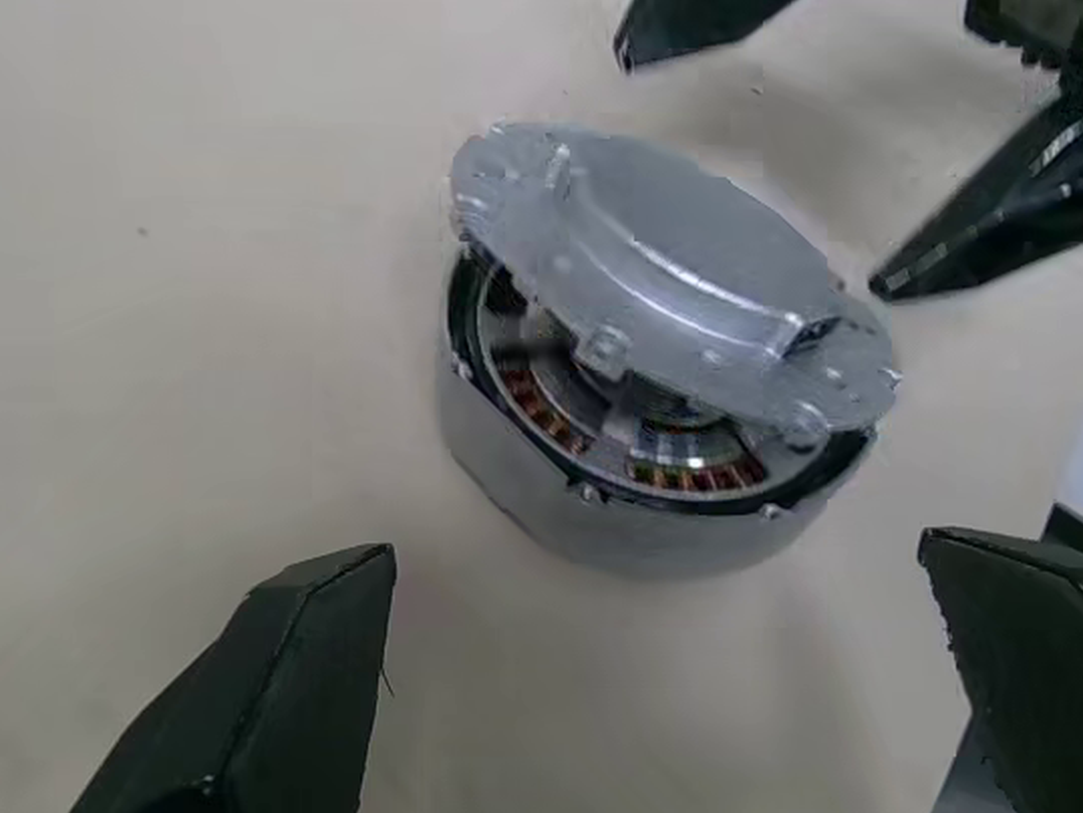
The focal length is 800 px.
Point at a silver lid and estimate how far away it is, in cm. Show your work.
Position in the image: (679, 284)
Opposite edges: (453, 191), (892, 366)
Span in the image = √((892 - 453)² + (366 - 191)²) = 473 px
Physical span ≈ 7.9 cm
Distance from the camera = focal length · physical span / span in the image = 800 · 7.9 / 473 = 13.4 cm
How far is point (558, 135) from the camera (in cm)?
14.4
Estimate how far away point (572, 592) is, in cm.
14.9
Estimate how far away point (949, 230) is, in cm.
12.2
